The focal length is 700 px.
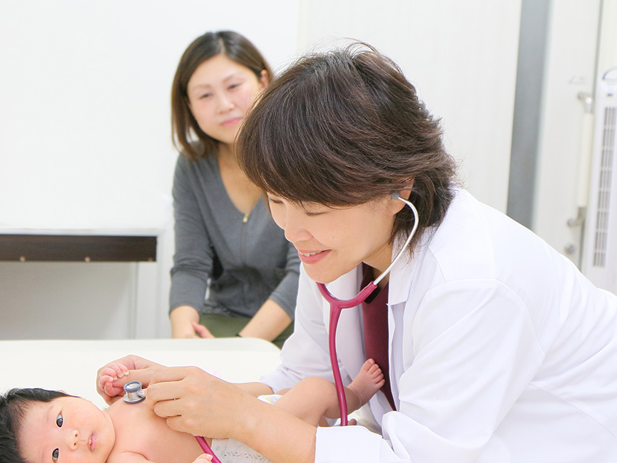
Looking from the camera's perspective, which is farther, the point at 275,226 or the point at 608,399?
the point at 275,226

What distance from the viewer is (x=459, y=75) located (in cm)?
328

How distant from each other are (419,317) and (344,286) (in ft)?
0.82

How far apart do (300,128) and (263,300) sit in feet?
4.80

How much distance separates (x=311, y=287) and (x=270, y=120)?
1.32ft

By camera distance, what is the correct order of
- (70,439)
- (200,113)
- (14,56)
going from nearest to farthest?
(70,439) < (200,113) < (14,56)

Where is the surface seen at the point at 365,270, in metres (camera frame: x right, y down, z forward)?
(0.09, 0.06, 1.16)

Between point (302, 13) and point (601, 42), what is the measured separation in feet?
4.41

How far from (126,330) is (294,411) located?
238 centimetres

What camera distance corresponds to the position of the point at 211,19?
10.5ft

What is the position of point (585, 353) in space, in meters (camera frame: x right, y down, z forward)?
(0.37, 0.17, 0.95)

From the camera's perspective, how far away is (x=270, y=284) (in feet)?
7.45

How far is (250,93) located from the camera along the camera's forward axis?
2.12 m

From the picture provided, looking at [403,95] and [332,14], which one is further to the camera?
[332,14]

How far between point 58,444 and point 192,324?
110cm

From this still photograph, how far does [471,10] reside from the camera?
10.6ft

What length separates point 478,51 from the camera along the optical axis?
3.26 meters

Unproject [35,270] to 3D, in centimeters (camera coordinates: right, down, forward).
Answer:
(-123, 18, 317)

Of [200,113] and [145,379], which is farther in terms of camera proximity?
[200,113]

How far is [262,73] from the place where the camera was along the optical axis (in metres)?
2.19

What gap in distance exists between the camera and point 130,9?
3.09 m

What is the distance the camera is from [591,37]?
321 centimetres

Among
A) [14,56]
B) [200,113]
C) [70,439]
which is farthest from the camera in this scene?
[14,56]
